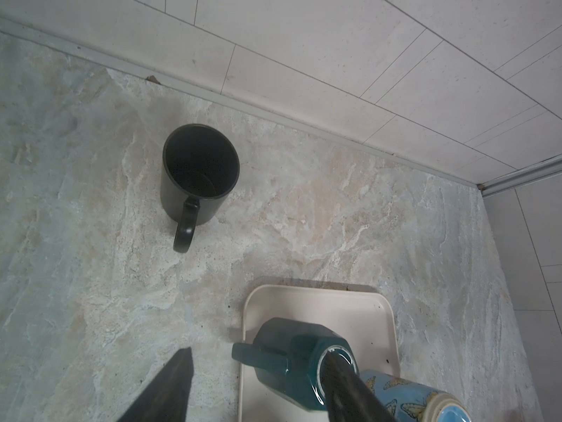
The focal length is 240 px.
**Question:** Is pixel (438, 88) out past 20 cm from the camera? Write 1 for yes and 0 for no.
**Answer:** 1

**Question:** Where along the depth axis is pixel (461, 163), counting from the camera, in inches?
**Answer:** 26.5 in

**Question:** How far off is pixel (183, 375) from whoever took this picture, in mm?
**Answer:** 74 mm

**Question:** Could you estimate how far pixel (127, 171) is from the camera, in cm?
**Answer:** 29.1 cm

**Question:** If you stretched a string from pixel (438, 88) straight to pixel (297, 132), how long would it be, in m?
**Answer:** 0.252 m

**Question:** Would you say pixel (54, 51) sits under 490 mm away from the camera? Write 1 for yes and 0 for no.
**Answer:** 1

